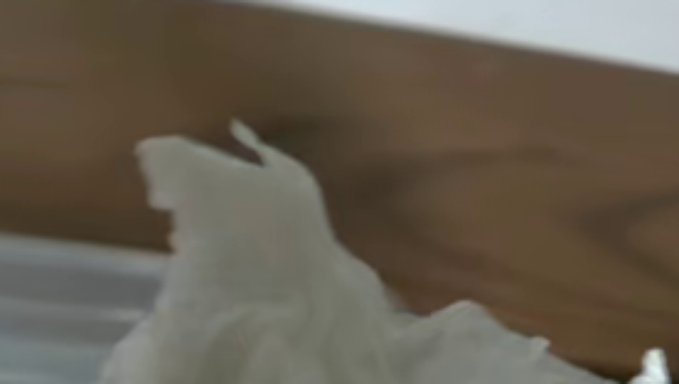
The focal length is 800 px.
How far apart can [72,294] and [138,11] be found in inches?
5.90

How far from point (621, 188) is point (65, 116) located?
261mm

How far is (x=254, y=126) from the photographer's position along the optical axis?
369mm

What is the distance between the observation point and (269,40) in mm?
396

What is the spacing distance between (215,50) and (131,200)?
9.0 centimetres

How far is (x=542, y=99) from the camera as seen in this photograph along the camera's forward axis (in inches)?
15.98

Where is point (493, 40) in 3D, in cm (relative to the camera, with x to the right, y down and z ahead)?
(8.2, -8.0, 41.9)

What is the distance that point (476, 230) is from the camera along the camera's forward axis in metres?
0.360

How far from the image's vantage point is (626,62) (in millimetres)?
428

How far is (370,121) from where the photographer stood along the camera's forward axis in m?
0.381

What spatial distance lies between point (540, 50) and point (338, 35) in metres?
0.109

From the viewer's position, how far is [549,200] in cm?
37.5

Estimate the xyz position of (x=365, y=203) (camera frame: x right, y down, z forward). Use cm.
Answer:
(1.2, 0.5, 35.9)

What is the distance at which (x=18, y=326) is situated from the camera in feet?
0.979

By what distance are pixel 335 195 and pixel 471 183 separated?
66 mm

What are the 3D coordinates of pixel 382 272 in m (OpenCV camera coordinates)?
(0.019, 0.034, 0.343)

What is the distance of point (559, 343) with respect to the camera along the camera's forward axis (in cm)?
33.7

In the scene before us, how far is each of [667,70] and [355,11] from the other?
0.177 meters

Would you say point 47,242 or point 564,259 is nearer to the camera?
point 47,242

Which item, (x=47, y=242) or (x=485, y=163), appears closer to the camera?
(x=47, y=242)
